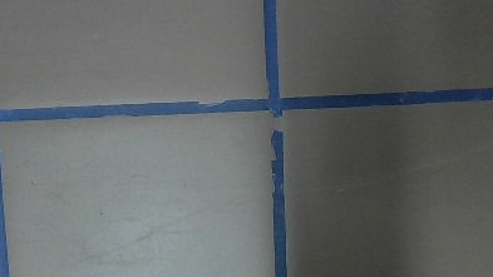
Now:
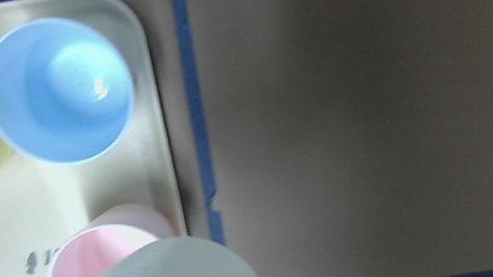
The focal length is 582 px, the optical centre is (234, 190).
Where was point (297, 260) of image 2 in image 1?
out of view
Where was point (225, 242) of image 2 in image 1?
out of view
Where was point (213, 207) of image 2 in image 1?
out of view
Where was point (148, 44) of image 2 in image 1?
out of view
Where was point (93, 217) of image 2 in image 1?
out of view
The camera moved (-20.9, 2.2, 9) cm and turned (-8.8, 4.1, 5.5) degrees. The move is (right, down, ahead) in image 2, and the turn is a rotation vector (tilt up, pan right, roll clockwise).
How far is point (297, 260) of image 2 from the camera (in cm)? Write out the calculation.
Same point in image 1: out of view, so can't triangulate
Depth by eye ≈ 41.9 cm
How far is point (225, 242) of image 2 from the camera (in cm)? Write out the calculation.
Same point in image 1: out of view, so can't triangulate
Depth by eye ≈ 41.2 cm
